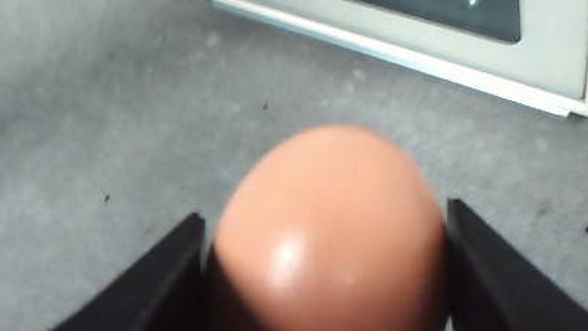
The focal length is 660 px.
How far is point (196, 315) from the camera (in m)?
0.105
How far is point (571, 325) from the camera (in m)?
0.080
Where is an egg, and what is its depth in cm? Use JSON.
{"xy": [328, 306], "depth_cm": 9.7}
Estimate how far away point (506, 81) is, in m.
0.385
